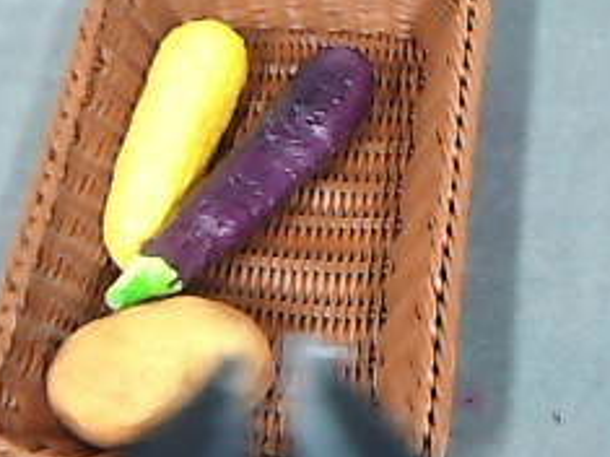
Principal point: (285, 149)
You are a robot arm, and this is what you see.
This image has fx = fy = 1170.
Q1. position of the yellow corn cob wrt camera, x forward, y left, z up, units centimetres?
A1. 53.3, 5.0, 0.6

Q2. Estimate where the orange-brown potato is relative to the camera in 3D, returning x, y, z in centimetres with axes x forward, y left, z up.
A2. 45.9, 5.1, -8.6

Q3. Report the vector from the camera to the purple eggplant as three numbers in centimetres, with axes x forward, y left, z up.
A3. 52.1, 0.3, -0.6

